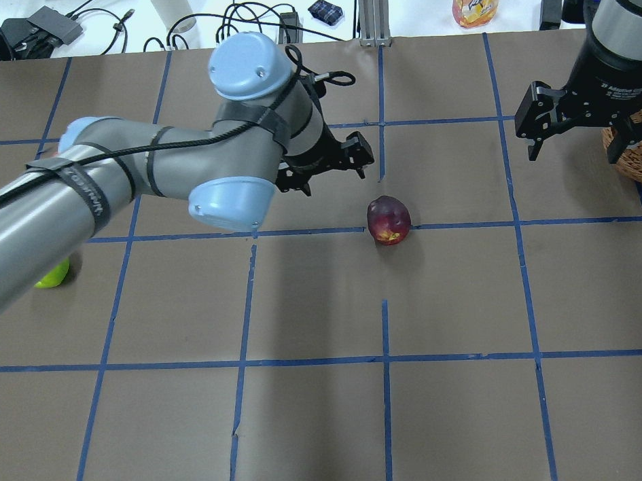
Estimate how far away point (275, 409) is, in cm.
76.3
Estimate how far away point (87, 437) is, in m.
0.761
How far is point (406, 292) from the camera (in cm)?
83.1
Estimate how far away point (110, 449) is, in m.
0.749
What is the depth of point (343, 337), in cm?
80.4
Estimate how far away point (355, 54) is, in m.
1.058
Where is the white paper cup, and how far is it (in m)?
(172, 7), 1.169 m
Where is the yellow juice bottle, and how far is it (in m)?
(470, 9), 1.139 m
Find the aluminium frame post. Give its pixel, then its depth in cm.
(374, 28), 102.5 cm
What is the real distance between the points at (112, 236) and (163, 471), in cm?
43.7
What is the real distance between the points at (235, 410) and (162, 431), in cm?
11.8
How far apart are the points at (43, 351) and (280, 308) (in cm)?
41.7
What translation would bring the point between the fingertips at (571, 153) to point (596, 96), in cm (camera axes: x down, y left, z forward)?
-3.1, 2.9, -12.6
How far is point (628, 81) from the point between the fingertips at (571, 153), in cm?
15.7
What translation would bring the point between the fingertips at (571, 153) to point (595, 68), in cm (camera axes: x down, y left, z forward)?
-5.0, 3.9, -14.5
